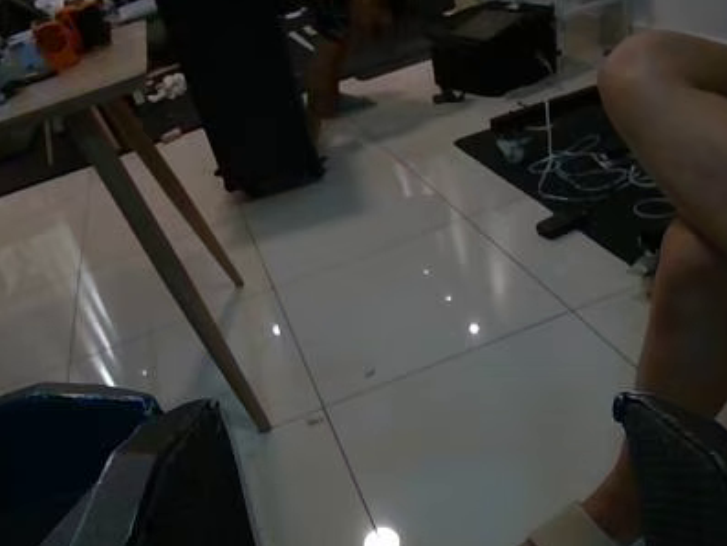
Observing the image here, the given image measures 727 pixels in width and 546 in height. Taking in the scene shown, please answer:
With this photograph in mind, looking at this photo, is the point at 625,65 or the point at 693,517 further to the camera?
the point at 625,65

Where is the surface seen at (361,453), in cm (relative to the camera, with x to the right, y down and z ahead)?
(-0.4, 31.4, 130.0)

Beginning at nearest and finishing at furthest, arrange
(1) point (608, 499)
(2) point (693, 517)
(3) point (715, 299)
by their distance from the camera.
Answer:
(2) point (693, 517), (3) point (715, 299), (1) point (608, 499)

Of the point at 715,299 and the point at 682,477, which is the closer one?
the point at 682,477

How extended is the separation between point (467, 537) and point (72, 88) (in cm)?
89.2

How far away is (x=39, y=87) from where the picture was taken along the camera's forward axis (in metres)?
1.229

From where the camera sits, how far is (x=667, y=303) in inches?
31.21

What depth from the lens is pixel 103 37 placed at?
1.409 meters

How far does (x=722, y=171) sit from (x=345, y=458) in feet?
2.665

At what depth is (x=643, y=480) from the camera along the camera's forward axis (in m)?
0.103

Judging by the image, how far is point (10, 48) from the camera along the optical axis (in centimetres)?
132.2

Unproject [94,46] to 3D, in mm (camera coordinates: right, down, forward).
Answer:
(-493, -413, 1396)

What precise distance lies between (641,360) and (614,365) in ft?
1.619

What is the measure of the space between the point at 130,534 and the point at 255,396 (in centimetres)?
147.3

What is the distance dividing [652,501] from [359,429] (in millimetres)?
1284

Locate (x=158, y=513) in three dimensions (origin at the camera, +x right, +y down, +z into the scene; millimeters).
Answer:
(-22, 26, 79)

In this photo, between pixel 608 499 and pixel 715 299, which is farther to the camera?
pixel 608 499

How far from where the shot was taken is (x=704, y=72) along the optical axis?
2.639 feet

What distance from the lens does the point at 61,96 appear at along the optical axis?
1.122 m

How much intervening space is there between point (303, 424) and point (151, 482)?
53.24 inches

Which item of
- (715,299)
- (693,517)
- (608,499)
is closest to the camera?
(693,517)

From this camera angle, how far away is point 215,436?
106 mm

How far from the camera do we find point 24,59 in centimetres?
130.7
